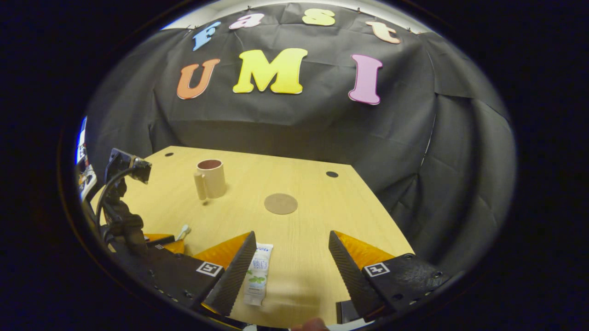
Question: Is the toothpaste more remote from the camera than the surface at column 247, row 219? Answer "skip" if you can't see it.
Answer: No

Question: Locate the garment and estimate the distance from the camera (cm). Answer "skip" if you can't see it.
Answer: skip

